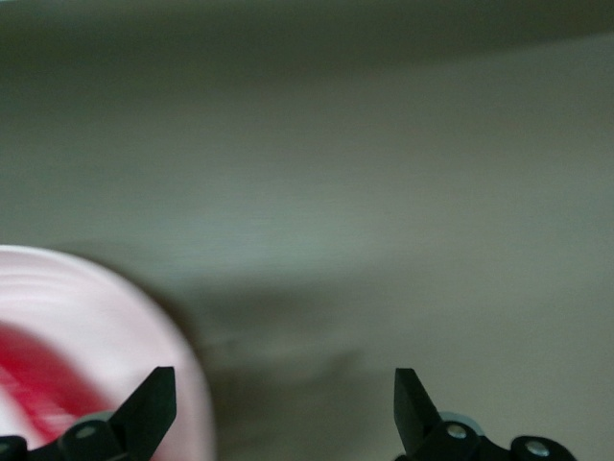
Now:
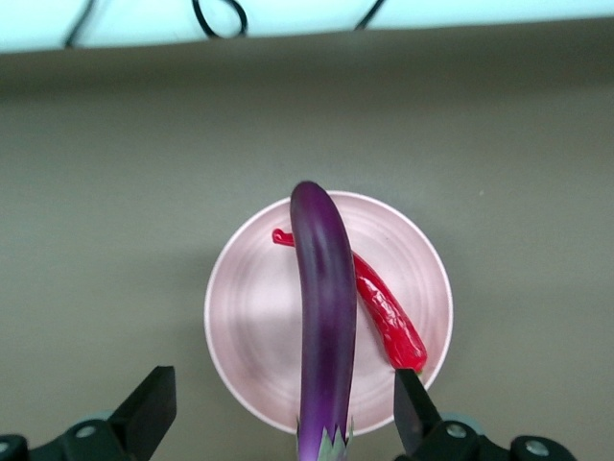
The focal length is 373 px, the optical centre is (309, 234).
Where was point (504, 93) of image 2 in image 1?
[278, 86]
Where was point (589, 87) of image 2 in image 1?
[392, 74]
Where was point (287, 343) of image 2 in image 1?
out of view
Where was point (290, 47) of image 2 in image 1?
out of view
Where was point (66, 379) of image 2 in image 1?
out of view
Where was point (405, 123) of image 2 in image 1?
[135, 136]
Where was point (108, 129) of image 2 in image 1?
out of view
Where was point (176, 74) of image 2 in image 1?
out of view
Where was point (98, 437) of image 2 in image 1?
on the gripper
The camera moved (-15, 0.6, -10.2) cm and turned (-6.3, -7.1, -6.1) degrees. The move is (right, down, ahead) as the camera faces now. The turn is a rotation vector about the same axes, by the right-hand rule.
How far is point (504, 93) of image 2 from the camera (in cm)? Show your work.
In image 1: (278, 86)
Lens distortion: small
Corrected for the turn = (278, 86) rotated by (6.3, 7.1, 6.1) degrees = (343, 36)
Shift in x = 343 − 504 = -161 px
Pixels from centre = 343 − 309 = 34 px
Depth = (focal length × move right − pixels from centre × move ahead) / shift = (373 × (-15) − 34 × (-10.2)) / (-161) = (-5595 − (-346.8)) / (-161) = -5248.2 / (-161) = 32.6 cm
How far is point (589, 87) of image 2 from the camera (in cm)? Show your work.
In image 1: (392, 74)
Lens distortion: small
Corrected for the turn = (392, 74) rotated by (6.3, 7.1, 6.1) degrees = (469, 29)
Shift in x = 469 − 589 = -120 px
Pixels from centre = 469 − 309 = 160 px
Depth = (focal length × move right − pixels from centre × move ahead) / shift = (373 × (-15) − 160 × (-10.2)) / (-120) = (-5595 − (-1632)) / (-120) = -3963 / (-120) = 33.0 cm
